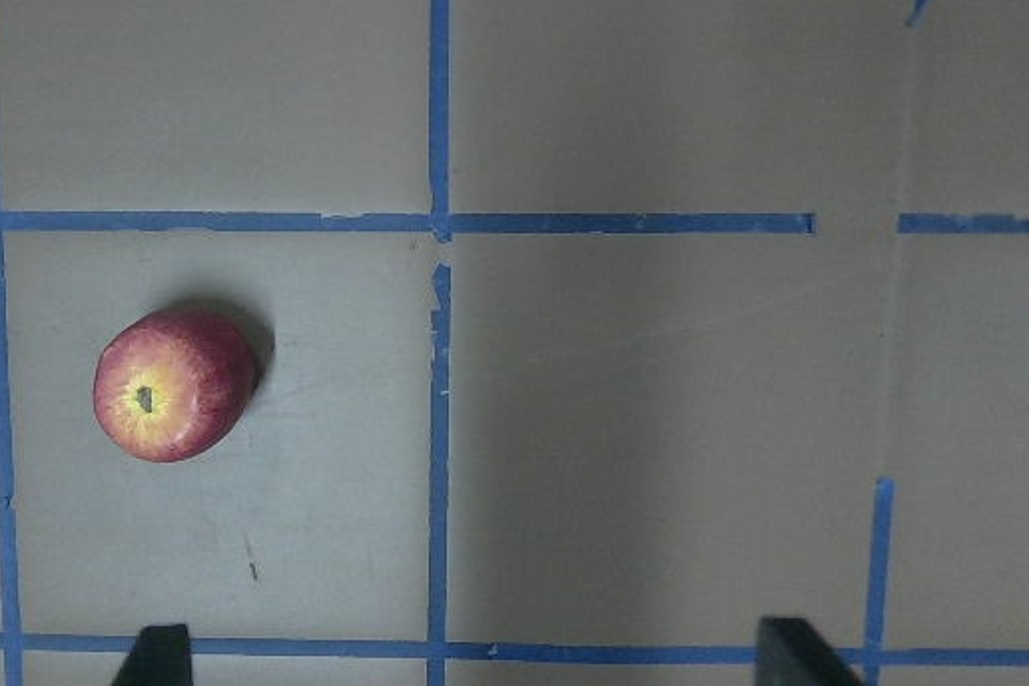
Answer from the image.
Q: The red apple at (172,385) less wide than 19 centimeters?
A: yes
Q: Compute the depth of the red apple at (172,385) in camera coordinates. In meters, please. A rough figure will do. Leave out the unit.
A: 0.43
